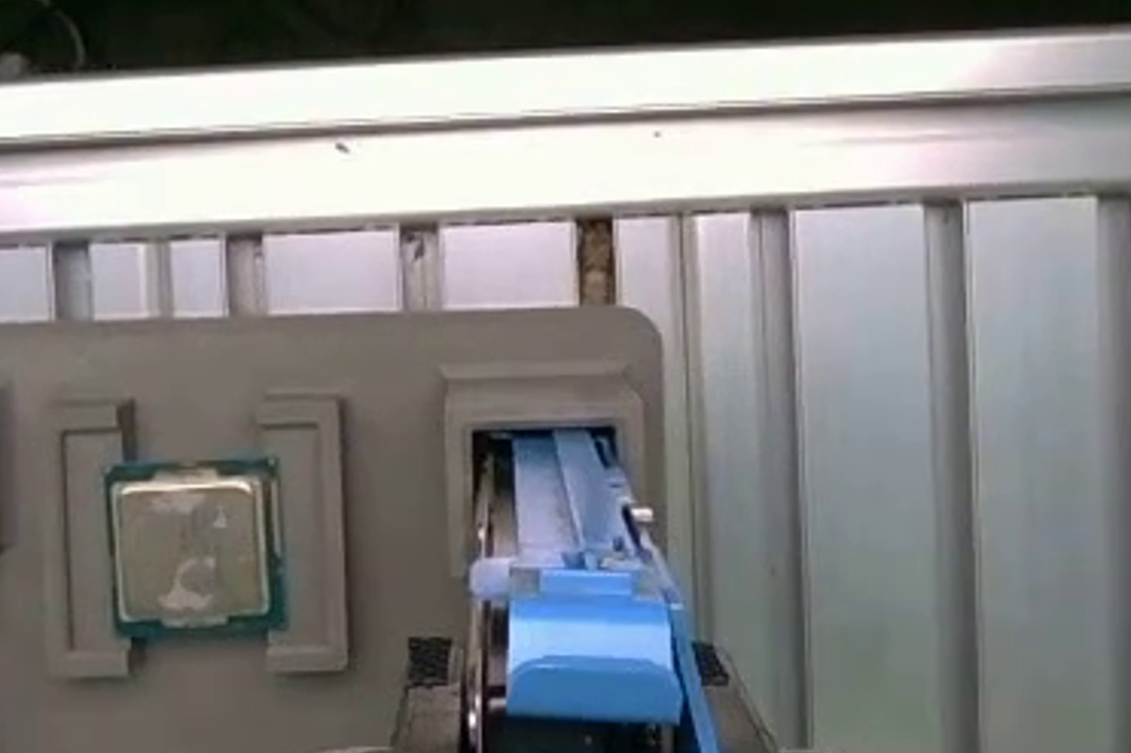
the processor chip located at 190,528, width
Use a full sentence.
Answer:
The breadth of the processor chip located at 190,528 is about 3.4 cm.
